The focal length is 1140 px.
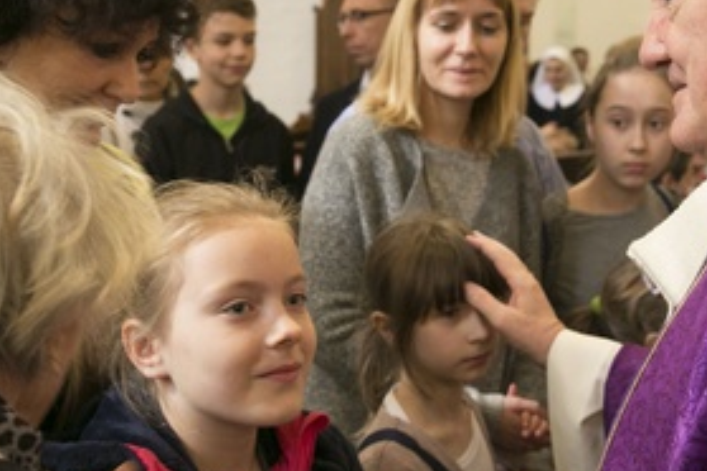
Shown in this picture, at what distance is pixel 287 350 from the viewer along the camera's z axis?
142 centimetres

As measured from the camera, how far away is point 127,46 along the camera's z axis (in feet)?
5.04

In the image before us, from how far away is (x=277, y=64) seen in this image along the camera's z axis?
7.33 metres

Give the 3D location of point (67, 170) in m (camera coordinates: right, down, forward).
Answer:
(-0.23, -0.05, 0.93)

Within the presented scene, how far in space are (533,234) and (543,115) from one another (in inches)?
174

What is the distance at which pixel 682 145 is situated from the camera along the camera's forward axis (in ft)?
4.83

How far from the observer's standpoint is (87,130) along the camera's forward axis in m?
1.24

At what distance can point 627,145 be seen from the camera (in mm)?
2795

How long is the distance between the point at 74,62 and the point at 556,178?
5.58ft

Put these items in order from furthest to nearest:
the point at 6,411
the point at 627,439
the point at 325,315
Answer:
1. the point at 325,315
2. the point at 627,439
3. the point at 6,411

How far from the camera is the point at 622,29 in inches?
473

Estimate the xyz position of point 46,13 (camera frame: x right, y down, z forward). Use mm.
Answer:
(-388, -279, 1467)

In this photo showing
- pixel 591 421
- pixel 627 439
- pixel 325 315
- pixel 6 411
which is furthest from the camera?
pixel 325 315

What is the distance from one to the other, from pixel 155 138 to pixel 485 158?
165 centimetres

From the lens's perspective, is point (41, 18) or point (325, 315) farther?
point (325, 315)

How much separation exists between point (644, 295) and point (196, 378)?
48.3 inches

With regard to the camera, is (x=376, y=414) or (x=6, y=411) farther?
(x=376, y=414)

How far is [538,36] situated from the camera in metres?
12.7

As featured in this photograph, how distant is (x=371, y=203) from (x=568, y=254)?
25.6 inches

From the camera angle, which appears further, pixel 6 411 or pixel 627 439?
pixel 627 439

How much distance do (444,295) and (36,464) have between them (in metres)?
1.17

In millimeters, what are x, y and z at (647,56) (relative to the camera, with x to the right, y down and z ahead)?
(371, -224, 1453)

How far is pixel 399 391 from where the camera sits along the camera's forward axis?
6.71 feet
